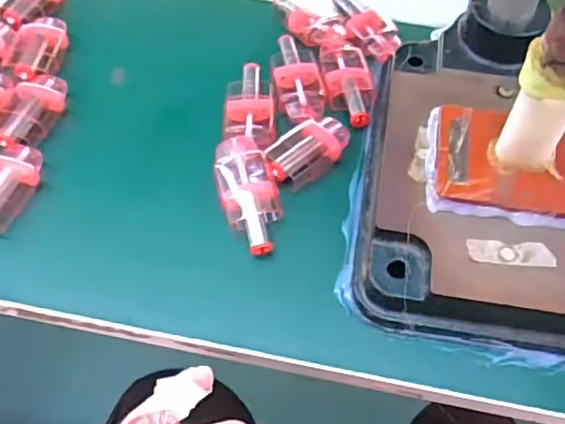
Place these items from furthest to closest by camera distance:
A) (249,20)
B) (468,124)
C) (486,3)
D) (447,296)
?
(249,20)
(486,3)
(468,124)
(447,296)

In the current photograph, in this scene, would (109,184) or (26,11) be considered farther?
(26,11)

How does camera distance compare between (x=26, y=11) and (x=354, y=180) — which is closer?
(x=354, y=180)

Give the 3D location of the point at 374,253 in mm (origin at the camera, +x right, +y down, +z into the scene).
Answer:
(53, 24, 330)

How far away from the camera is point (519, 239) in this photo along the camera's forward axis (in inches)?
12.55

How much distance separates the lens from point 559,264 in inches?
12.18

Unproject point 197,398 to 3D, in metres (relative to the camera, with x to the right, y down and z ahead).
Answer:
(-0.039, 0.086, 0.271)

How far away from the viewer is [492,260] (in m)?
0.313

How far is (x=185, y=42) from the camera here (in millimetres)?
480

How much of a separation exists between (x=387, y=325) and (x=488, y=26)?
21.8cm

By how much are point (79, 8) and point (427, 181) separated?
0.317 meters

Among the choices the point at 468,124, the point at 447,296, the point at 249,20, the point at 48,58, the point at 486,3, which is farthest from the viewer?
the point at 249,20

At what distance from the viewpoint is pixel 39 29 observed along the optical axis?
1.478 ft

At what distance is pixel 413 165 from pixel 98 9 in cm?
29.3

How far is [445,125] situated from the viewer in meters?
0.349

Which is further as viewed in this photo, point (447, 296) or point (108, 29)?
point (108, 29)

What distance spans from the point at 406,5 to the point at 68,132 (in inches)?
11.66

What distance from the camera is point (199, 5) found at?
0.496 m

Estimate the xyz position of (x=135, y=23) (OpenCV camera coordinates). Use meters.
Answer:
(-0.118, -0.152, 0.477)

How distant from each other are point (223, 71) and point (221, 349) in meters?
0.233

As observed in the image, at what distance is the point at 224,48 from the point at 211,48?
0.035 feet

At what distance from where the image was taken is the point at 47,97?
0.419 m

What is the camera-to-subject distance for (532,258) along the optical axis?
0.312 meters
